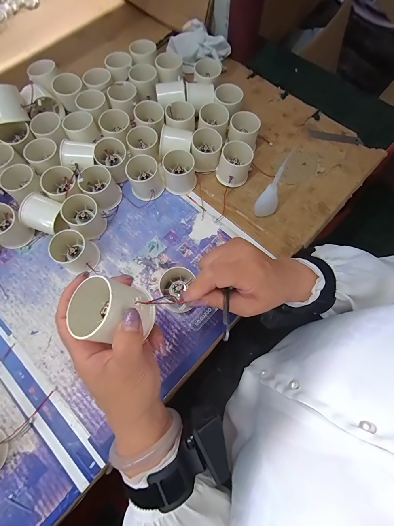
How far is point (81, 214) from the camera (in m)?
0.37
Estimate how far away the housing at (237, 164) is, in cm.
42.4
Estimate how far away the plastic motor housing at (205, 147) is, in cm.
43.6
